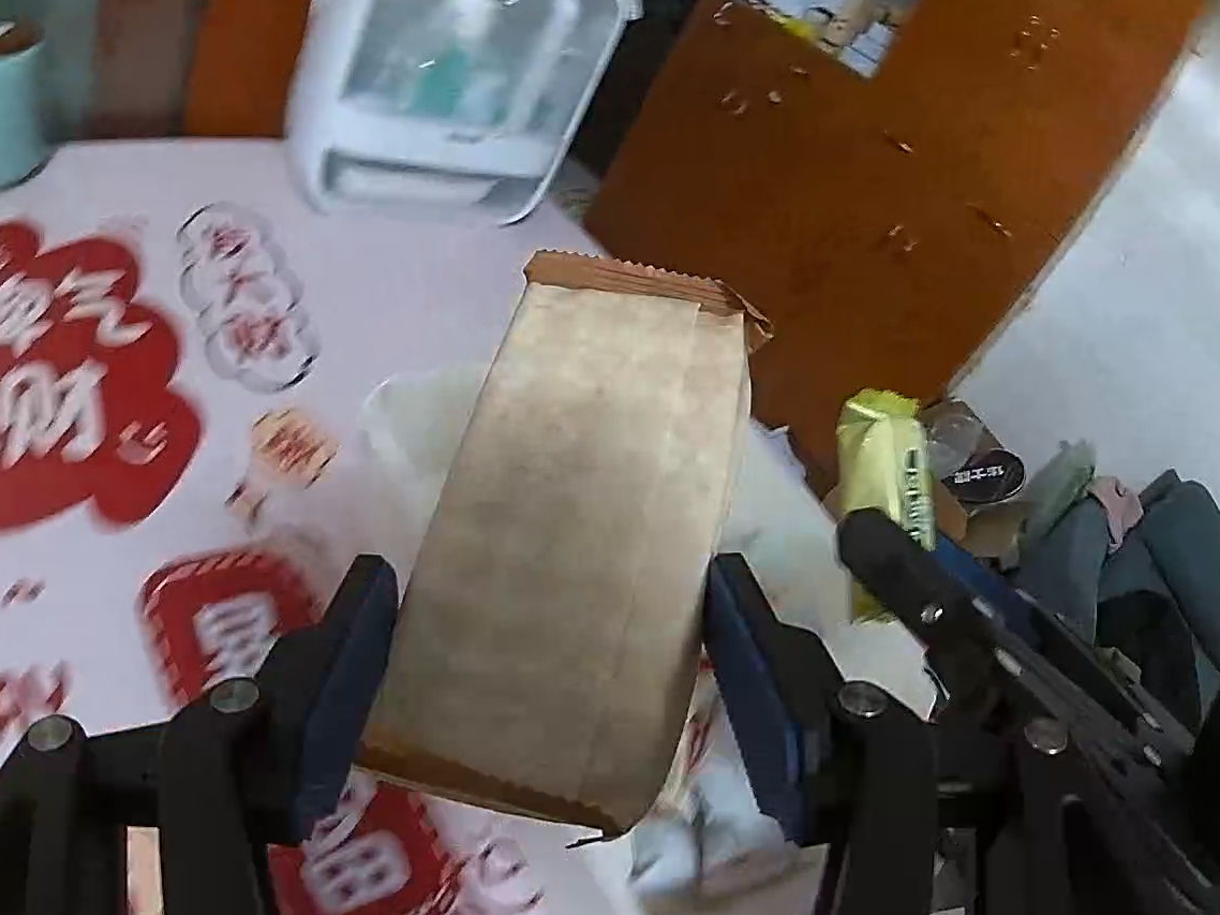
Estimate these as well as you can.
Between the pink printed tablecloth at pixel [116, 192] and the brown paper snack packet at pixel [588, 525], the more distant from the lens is the pink printed tablecloth.
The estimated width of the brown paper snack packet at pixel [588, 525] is 4.9 centimeters.
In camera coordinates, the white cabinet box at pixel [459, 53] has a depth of 52.7 centimeters.
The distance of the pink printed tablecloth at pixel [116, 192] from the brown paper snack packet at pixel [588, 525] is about 56.2 centimeters.
